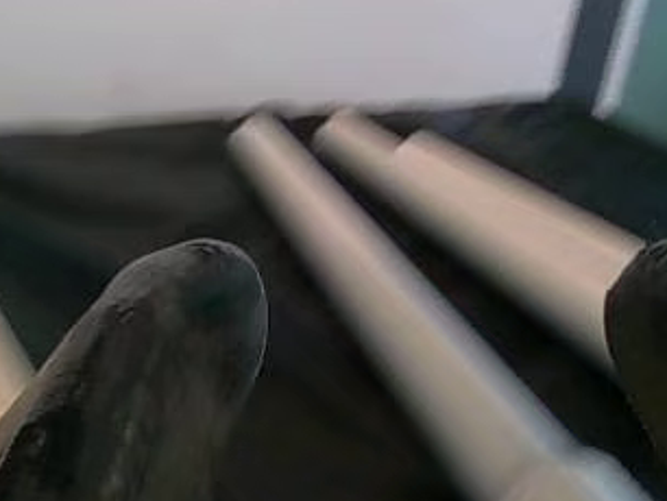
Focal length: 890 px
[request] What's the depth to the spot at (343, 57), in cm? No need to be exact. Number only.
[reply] 77
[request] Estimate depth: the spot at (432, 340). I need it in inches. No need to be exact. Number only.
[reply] 15
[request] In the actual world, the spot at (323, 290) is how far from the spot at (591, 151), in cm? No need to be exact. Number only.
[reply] 36
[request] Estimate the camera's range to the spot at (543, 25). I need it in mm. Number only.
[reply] 854
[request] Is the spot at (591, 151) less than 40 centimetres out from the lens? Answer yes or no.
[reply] no
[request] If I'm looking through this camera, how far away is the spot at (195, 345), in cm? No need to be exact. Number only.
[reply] 8
